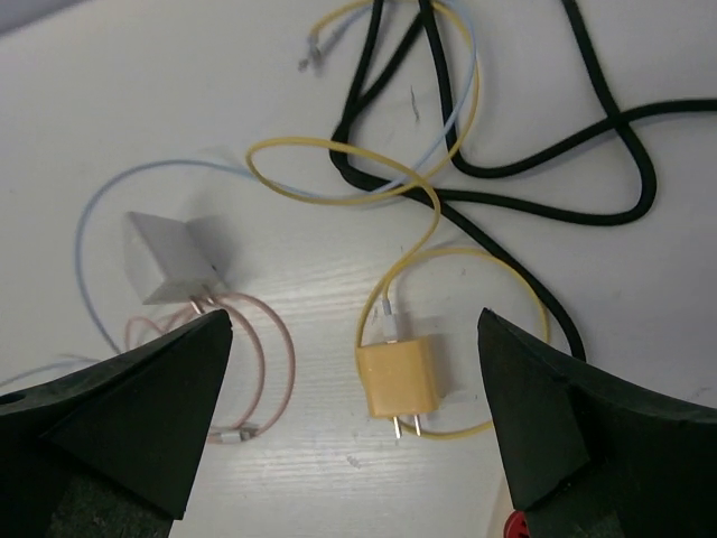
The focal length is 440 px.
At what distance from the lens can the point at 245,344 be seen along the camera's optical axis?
313mm

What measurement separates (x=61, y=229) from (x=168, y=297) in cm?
15.9

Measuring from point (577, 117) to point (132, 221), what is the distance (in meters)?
0.279

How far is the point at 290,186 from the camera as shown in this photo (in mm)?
307

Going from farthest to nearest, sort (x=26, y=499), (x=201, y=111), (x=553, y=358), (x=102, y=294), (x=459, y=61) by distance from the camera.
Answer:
(x=102, y=294)
(x=201, y=111)
(x=459, y=61)
(x=553, y=358)
(x=26, y=499)

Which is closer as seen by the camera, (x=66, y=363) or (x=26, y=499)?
(x=26, y=499)

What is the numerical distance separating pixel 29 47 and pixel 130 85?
12.3cm

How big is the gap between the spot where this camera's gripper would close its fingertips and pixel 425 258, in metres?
0.137

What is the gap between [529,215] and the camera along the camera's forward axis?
260mm

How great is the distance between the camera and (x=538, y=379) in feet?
0.308

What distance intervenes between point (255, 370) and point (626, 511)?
27.3 centimetres

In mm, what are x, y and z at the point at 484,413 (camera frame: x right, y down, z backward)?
(70, 88, -264)

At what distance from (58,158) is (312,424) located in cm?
31.1

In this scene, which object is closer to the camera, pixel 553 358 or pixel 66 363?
pixel 553 358

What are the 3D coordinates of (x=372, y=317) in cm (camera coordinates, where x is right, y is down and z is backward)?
(0.3, 3.3, -28.7)

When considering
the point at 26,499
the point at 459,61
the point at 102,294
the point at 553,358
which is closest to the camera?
the point at 26,499

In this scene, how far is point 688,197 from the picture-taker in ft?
0.777

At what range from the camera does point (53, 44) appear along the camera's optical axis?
378 millimetres

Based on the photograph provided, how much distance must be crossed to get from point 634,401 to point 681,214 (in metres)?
0.212

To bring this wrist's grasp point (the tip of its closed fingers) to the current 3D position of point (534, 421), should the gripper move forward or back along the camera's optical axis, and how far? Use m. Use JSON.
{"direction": "back", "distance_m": 0.053}

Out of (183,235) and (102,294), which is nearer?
(183,235)

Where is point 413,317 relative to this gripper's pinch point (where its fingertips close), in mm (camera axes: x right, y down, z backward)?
(35, 14, -129)

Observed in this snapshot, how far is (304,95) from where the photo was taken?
1.006 feet

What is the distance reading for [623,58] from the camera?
248 millimetres

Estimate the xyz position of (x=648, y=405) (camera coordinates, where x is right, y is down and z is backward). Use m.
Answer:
(0.046, 0.023, -0.072)

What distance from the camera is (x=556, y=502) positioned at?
0.281 feet

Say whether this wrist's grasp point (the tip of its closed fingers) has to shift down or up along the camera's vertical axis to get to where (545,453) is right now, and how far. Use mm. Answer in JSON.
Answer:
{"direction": "down", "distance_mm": 20}
